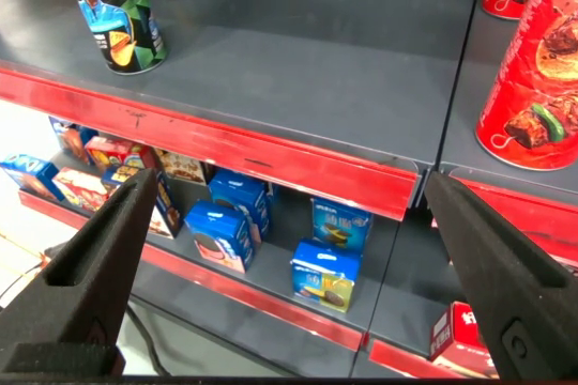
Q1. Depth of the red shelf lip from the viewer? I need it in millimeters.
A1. approx. 309 mm

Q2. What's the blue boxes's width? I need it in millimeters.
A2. approx. 98 mm

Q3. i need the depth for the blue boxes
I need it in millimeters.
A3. approx. 534 mm

